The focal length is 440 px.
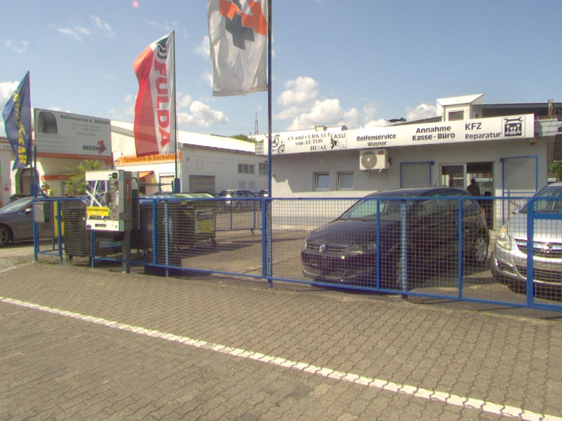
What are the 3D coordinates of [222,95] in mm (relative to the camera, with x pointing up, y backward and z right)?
(1468, -5794, -778)

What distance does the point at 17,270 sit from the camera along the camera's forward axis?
27.4ft

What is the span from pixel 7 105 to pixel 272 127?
15.3m

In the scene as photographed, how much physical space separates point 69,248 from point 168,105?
561 centimetres

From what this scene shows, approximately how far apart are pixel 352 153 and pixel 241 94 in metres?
10.2

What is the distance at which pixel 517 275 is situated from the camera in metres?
5.32

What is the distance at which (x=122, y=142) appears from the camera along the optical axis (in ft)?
109

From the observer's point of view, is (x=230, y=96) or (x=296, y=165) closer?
(x=230, y=96)

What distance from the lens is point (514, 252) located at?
18.2 ft

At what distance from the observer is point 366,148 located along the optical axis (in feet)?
47.6

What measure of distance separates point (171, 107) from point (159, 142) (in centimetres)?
113

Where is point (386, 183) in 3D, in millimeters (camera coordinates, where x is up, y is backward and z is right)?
(894, -14973, 3616)

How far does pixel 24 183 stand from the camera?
42338 millimetres

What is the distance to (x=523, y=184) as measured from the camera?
1275 centimetres

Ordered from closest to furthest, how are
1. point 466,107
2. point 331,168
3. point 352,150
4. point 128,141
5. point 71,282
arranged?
point 71,282
point 352,150
point 331,168
point 128,141
point 466,107

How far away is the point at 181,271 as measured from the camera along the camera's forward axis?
26.8ft

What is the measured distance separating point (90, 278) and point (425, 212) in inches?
214

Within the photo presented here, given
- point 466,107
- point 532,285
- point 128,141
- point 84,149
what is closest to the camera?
point 532,285

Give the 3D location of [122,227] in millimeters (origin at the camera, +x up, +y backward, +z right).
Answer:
(-269, -7581, -2736)

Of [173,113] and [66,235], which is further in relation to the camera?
[173,113]

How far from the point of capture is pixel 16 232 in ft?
41.6

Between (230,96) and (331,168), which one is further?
(331,168)

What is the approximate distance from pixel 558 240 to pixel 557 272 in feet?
1.18
